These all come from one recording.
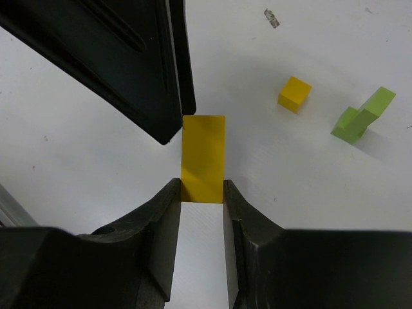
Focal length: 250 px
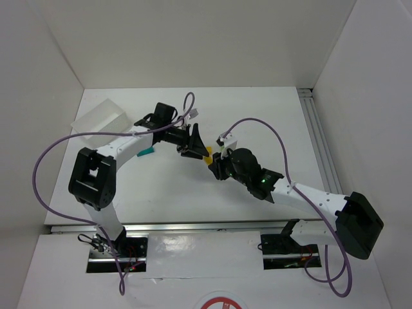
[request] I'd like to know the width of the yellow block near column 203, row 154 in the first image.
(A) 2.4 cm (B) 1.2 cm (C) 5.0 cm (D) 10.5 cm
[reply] A
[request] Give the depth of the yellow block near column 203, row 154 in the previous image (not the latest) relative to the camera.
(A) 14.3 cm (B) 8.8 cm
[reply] A
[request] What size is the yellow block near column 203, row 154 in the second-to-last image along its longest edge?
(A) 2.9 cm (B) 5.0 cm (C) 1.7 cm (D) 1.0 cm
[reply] B
